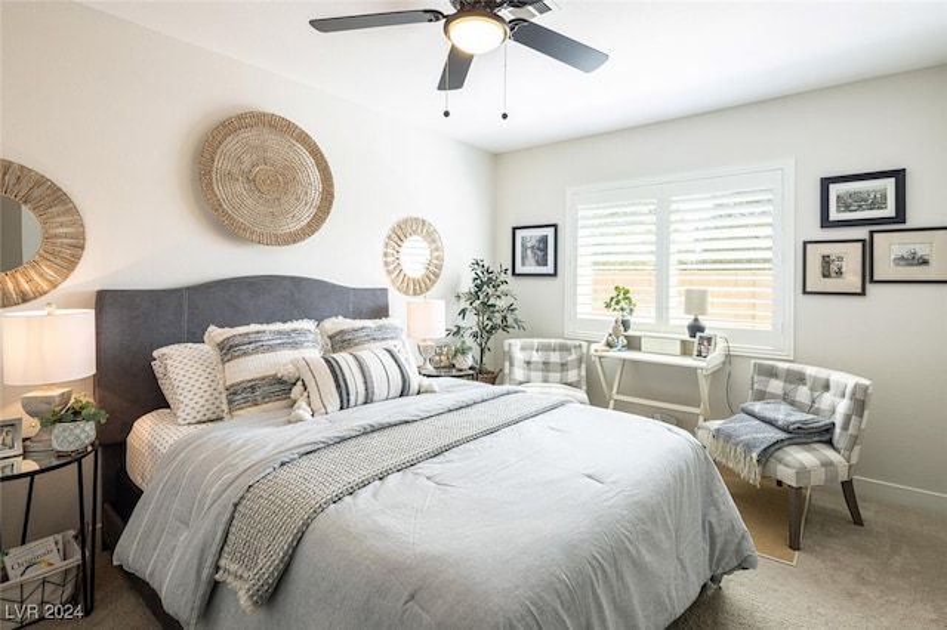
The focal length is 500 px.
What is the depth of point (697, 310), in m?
3.580
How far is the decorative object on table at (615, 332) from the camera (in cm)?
401.2
